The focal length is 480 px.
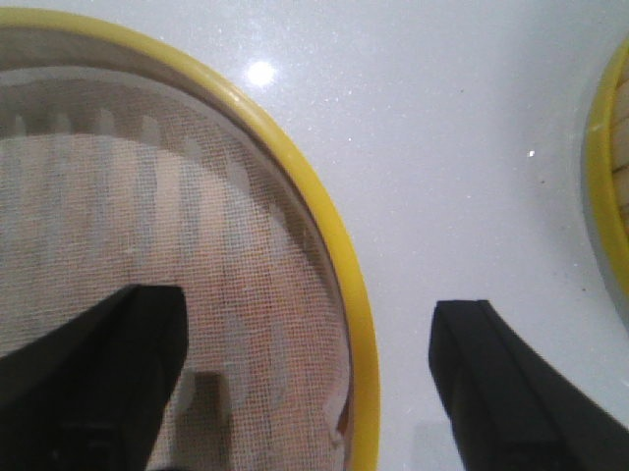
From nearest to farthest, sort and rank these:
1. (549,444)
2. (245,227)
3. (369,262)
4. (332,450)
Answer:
(549,444), (332,450), (245,227), (369,262)

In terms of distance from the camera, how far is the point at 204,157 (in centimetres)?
17.1

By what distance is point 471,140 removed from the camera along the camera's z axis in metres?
0.21

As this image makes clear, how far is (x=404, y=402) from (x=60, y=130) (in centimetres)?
16.2

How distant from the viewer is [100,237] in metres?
0.17

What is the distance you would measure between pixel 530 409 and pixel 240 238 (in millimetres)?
112

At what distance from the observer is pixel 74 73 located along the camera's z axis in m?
0.17

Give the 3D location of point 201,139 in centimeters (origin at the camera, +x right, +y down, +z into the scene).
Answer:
(-4.0, -2.6, 17.0)

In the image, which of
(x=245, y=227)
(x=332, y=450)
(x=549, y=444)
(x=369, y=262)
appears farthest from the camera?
(x=369, y=262)

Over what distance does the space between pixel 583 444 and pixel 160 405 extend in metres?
0.07

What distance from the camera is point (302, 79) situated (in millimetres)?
214

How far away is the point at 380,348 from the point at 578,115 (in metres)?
0.13

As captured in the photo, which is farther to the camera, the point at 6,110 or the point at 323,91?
the point at 323,91

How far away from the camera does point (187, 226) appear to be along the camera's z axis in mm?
169

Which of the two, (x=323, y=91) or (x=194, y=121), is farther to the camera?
(x=323, y=91)

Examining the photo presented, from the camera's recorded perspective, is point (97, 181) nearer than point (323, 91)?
Yes

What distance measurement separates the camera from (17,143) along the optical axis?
173 millimetres

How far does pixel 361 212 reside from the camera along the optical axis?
7.89 inches

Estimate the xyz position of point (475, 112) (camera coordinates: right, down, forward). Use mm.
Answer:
(70, -44, 212)

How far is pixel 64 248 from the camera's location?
0.546ft

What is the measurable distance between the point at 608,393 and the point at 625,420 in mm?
12

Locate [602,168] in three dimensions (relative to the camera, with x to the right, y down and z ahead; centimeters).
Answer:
(11.6, -1.8, 19.6)
